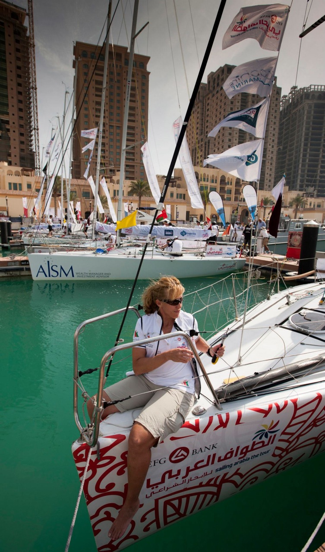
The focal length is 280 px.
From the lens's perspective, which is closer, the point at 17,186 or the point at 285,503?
the point at 285,503

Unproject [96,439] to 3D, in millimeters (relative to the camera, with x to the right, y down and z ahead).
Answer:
(-387, 964, 1666)

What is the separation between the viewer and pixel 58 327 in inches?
253

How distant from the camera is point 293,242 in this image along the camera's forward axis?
37.4 feet

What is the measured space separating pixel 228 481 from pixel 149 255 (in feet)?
29.5

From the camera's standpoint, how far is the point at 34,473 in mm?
2826

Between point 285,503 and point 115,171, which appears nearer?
point 285,503

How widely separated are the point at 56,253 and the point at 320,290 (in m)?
8.32

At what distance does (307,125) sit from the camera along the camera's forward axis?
69500mm

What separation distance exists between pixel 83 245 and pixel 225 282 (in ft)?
21.1

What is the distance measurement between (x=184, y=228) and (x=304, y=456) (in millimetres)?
10823

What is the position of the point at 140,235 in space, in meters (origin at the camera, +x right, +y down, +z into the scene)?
(-0.98, -1.84, 12.84)

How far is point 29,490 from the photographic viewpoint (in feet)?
8.66

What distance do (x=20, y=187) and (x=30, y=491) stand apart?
50220 millimetres

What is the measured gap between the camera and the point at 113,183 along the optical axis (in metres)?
52.9

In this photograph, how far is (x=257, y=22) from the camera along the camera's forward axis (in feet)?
11.0

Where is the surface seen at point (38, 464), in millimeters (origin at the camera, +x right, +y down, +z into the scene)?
(-1287, 1962, 2934)

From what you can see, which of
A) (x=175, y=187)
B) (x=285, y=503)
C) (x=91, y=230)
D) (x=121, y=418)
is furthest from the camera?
(x=175, y=187)

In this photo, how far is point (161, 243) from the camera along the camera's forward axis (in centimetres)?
1300

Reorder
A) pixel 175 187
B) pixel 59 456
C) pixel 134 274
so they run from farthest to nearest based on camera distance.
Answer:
pixel 175 187 → pixel 134 274 → pixel 59 456

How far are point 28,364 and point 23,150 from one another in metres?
74.5

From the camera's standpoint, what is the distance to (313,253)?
9258 millimetres

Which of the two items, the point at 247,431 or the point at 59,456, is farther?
the point at 59,456
